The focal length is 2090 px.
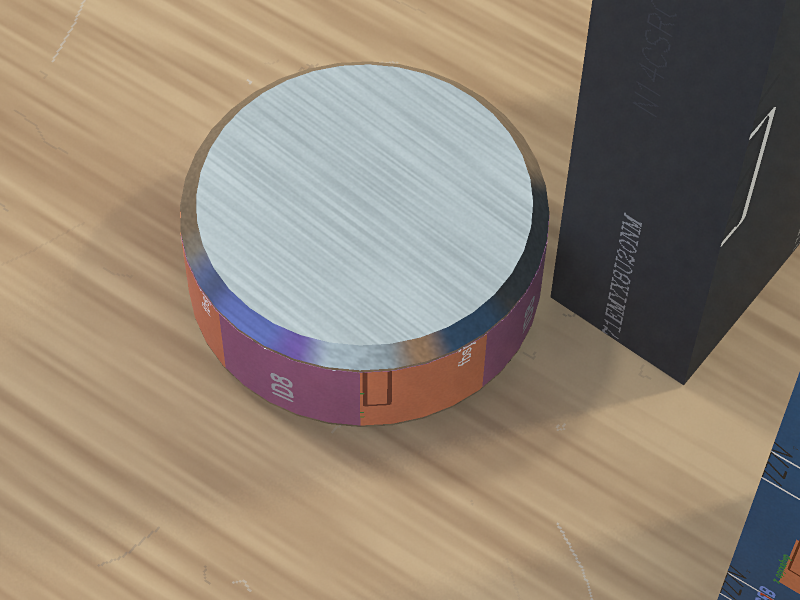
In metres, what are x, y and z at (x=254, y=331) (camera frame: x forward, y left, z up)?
(0.462, 0.032, -0.007)

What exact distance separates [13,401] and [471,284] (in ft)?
0.37

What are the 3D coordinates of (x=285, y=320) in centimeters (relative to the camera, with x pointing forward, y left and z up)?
(46.0, 2.5, -0.5)

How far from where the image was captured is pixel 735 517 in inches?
18.71

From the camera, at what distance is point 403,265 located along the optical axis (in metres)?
0.47

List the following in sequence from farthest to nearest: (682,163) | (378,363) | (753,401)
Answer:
1. (753,401)
2. (378,363)
3. (682,163)

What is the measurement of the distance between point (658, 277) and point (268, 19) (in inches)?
5.58

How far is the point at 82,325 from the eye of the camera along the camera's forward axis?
49.9cm

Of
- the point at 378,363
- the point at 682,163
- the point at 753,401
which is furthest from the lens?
the point at 753,401

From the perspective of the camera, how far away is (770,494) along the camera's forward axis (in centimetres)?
36.5

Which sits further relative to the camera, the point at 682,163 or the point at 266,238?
the point at 266,238

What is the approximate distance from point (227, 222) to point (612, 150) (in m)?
0.09

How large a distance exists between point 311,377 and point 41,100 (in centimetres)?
12.1

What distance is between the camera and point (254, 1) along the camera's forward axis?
0.55 meters

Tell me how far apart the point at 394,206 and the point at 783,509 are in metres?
0.14

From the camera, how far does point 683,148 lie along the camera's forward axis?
0.42 metres

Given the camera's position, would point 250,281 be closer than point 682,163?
No

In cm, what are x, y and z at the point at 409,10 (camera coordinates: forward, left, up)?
(55.0, -0.2, 7.6)

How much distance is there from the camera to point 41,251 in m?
0.51

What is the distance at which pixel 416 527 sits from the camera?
473 millimetres

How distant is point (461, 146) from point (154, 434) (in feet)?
0.32

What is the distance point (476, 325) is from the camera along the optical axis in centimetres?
46.2

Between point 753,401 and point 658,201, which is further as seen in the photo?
point 753,401
